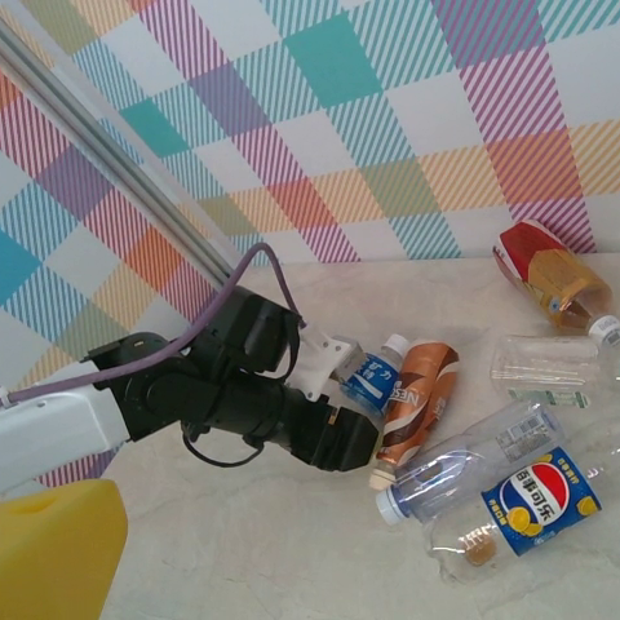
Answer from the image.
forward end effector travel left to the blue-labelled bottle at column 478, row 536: 22 centimetres
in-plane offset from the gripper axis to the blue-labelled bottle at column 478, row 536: 9 centimetres right, 28 centimetres down
